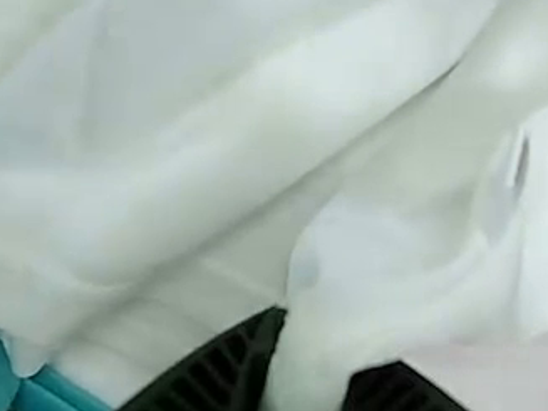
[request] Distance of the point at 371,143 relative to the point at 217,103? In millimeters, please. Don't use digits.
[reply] Thirty-seven millimetres
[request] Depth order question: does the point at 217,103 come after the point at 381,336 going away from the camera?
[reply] Yes
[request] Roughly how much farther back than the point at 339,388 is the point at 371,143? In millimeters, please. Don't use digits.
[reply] Sixty millimetres
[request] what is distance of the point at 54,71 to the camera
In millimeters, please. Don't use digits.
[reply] One hundred eighty-three millimetres
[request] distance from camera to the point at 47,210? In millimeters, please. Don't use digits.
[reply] One hundred ninety-nine millimetres
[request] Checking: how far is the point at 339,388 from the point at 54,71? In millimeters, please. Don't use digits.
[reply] One hundred eight millimetres
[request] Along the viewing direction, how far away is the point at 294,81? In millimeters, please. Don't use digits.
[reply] One hundred seventy-three millimetres
